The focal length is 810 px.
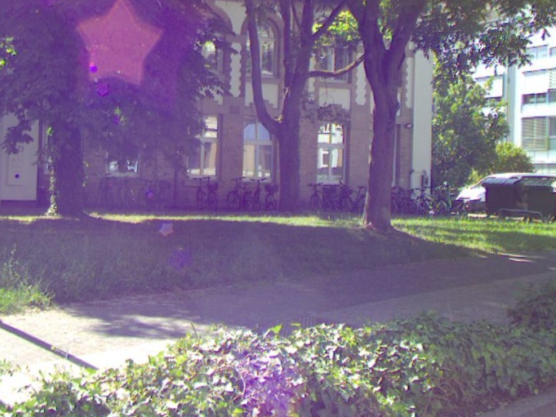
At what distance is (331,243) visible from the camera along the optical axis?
1363 cm

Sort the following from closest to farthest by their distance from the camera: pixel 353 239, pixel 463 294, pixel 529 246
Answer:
pixel 463 294 < pixel 353 239 < pixel 529 246

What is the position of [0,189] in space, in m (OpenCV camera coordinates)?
(-8.31, -0.50, 23.37)

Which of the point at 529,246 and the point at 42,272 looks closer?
the point at 42,272

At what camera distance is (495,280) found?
35.3 ft

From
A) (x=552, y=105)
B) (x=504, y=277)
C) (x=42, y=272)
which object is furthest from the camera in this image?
(x=552, y=105)

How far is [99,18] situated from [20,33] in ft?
5.38

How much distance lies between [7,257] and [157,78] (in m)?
5.18

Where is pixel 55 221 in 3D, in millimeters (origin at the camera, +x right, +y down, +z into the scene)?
(-4765, 293, 16957)

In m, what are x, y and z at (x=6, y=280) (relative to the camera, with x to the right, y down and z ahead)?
(-2.69, 0.70, 7.78)

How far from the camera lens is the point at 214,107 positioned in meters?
28.2

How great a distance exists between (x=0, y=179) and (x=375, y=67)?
13.4 m

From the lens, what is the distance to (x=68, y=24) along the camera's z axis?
13.1m

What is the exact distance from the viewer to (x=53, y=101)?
13009 mm

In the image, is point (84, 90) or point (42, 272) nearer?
point (42, 272)

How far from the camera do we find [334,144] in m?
30.5

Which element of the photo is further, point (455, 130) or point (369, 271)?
point (455, 130)

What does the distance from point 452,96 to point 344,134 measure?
57.6ft

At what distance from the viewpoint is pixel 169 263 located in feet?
30.7

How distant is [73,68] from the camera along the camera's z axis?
12802mm

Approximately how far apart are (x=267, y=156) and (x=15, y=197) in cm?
1000

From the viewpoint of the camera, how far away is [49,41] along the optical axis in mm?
12740

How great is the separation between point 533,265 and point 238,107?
57.0 feet
